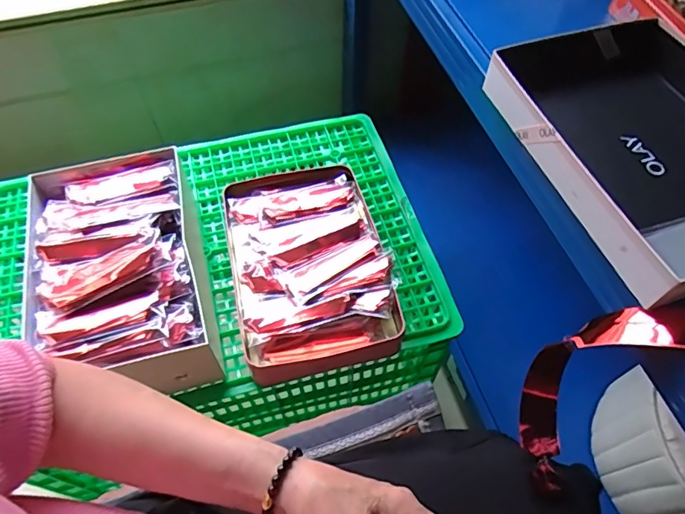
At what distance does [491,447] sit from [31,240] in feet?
1.980

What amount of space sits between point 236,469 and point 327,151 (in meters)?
0.631

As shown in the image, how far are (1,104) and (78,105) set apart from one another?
15.2 centimetres

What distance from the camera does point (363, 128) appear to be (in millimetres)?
875

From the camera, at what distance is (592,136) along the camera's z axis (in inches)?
23.22

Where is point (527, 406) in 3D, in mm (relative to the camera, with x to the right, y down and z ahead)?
(179, 144, 473)

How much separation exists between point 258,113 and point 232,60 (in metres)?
0.230

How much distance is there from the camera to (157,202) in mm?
647

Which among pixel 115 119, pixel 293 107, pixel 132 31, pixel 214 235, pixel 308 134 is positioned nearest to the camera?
pixel 214 235

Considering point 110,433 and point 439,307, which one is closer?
point 110,433

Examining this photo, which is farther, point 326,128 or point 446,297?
point 326,128

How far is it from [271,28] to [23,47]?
0.512 m

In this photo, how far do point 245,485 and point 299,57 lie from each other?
117.3 cm

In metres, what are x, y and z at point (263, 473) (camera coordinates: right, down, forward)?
(-0.050, 0.136, 0.309)

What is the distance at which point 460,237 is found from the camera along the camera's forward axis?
1.141m

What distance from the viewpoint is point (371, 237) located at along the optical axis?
0.663 m

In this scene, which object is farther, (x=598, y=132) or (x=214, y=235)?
(x=214, y=235)

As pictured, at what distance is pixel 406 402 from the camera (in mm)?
526

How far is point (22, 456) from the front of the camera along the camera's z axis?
30.1 centimetres

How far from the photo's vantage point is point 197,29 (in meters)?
1.043

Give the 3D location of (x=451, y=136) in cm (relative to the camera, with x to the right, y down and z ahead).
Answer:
(26.8, -29.6, 120.4)

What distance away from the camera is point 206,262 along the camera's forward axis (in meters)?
0.717

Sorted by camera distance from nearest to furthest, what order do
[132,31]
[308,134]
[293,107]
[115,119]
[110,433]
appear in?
[110,433]
[308,134]
[132,31]
[115,119]
[293,107]
